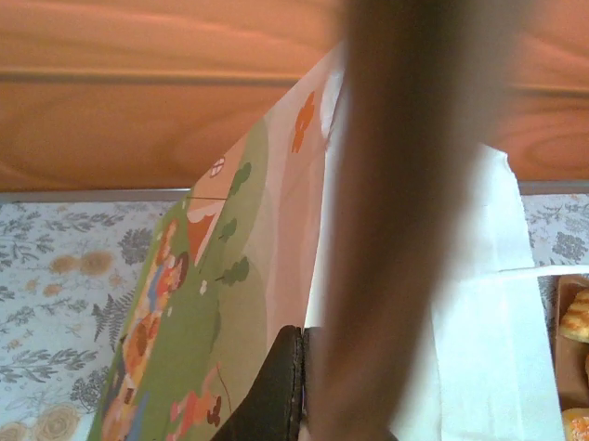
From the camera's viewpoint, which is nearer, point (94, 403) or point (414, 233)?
point (414, 233)

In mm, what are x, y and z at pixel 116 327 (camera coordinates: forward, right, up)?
(434, -214, -129)

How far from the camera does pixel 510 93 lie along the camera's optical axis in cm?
56.5

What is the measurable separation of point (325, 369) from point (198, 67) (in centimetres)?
47.9

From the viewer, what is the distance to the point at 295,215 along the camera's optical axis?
0.137 metres

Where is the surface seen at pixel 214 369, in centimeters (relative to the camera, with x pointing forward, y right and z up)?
(14.9, -3.3, -6.1)

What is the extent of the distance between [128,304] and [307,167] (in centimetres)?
40.3

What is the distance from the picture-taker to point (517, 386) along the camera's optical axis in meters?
0.144

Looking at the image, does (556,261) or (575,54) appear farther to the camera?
(556,261)

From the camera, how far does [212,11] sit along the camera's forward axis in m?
0.420

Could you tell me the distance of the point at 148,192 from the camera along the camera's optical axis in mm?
581

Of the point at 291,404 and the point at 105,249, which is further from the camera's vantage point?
the point at 105,249

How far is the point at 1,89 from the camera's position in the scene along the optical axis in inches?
17.71

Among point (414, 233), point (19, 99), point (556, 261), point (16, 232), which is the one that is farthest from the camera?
point (556, 261)

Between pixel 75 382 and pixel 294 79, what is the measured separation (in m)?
0.454

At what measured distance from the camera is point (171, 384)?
0.178 m

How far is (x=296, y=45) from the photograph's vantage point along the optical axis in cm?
46.6

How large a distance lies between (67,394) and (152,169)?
0.330 meters

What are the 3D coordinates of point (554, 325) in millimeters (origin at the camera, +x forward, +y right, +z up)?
(501, 363, -147)

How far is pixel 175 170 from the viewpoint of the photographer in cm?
58.4

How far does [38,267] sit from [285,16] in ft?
1.474

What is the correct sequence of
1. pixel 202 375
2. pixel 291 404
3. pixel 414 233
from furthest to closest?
pixel 414 233
pixel 202 375
pixel 291 404

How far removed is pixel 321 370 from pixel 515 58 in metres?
0.612
